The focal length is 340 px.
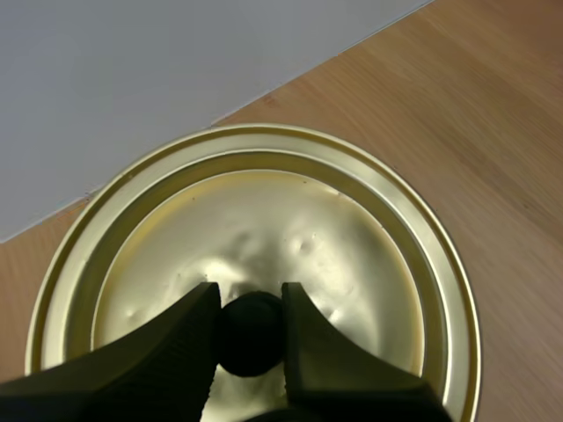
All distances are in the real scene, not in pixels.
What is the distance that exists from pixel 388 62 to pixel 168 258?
33.6 cm

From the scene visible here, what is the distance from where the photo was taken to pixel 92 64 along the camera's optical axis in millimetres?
294

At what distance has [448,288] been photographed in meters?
0.138

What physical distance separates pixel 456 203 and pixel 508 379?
144mm

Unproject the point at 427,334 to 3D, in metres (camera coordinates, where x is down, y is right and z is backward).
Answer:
(0.052, 0.058, -0.142)

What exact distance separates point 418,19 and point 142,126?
1.111 feet

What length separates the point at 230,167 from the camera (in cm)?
16.1

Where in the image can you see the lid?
(264, 247)

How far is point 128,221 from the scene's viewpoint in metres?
0.155

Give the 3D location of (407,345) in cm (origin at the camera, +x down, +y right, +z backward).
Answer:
(5.7, 5.1, -14.3)

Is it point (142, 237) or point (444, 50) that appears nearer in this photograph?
point (142, 237)

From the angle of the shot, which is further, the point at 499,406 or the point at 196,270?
the point at 499,406

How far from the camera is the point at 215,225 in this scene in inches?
6.24

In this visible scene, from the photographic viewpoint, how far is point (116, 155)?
339 millimetres

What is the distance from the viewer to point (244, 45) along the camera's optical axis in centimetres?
34.5

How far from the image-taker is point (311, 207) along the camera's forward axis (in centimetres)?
15.9

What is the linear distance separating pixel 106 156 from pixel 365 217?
0.937 ft

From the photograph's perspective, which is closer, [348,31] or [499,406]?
[499,406]
